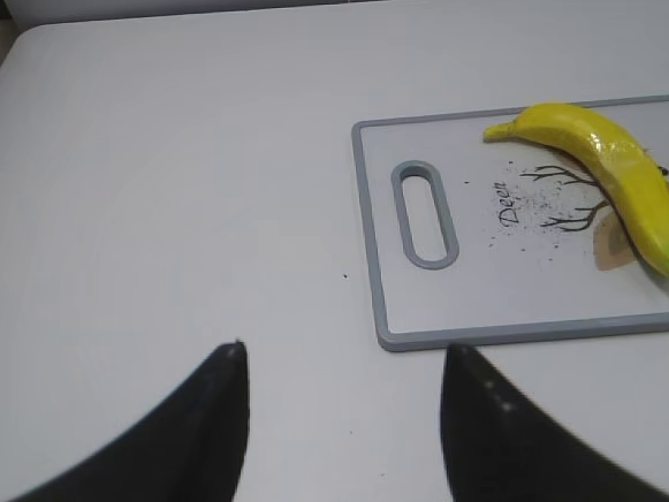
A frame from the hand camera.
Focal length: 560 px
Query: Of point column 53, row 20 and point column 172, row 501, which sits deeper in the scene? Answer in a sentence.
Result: It's point column 53, row 20.
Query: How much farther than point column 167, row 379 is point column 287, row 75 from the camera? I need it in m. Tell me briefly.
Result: Around 0.195 m, I think.
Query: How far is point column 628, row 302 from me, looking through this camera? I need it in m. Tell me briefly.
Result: Looks like 0.380 m.
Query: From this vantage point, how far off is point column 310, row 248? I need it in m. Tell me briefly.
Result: Around 0.429 m.
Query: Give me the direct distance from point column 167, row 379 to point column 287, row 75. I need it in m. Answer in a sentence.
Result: That's roughly 0.331 m.
